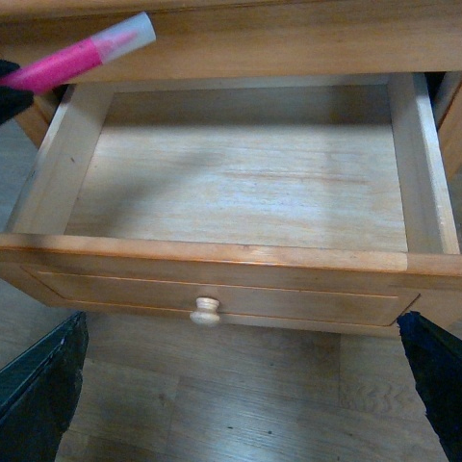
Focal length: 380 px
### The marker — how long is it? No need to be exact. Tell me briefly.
Roughly 79 mm.

